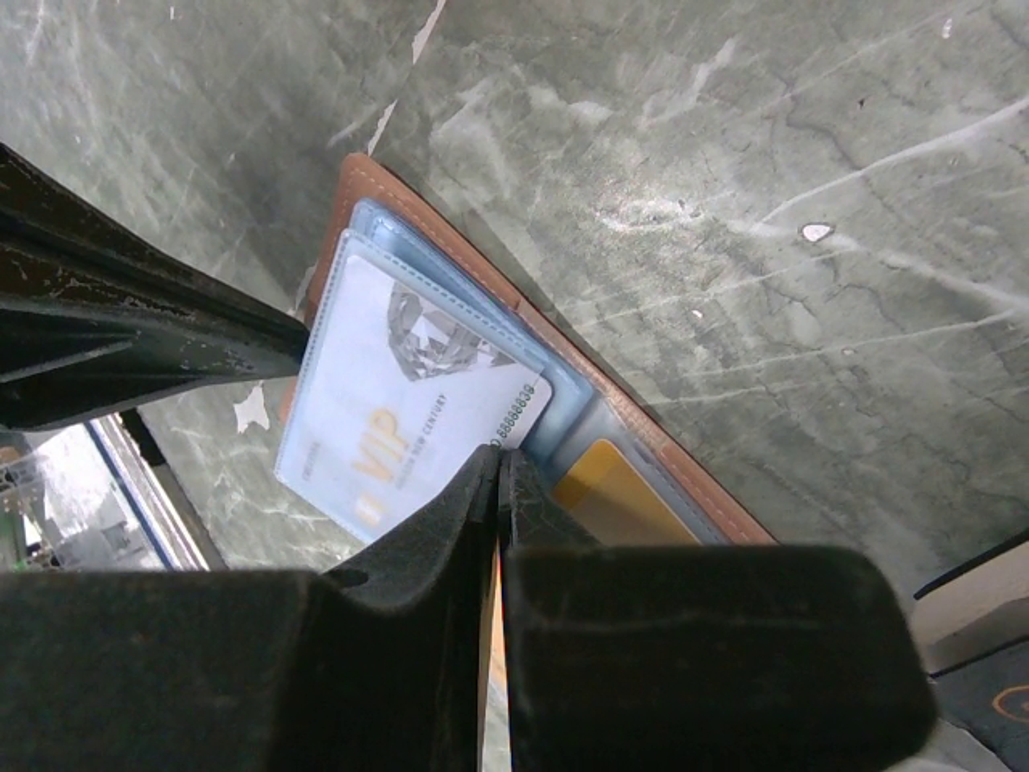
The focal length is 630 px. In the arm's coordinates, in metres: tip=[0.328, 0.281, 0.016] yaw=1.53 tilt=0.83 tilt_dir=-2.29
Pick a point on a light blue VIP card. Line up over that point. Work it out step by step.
Light blue VIP card: at (373, 221)
Going straight down, the gripper lands at: (530, 443)
Gap right in the image ≈ -0.041 m
Gap up in the image ≈ 0.049 m
Image right, in the arm's axes = (cos(yaw), sin(yaw)) = (cos(1.53), sin(1.53)) = (0.041, 0.999)
Image up, in the arm's axes = (-sin(yaw), cos(yaw)) = (-0.999, 0.041)
Move = gap right × image right + gap up × image up = -0.041 × (0.041, 0.999) + 0.049 × (-0.999, 0.041) = (-0.051, -0.039) m
Goal = tip + move = (0.328, 0.281) + (-0.051, -0.039) = (0.277, 0.242) m
Distance to move = √((-0.051)² + (-0.039)²) = 0.064 m
Lined up before the move (within 0.02 m)? 0.064 ≥ 0.02, so no
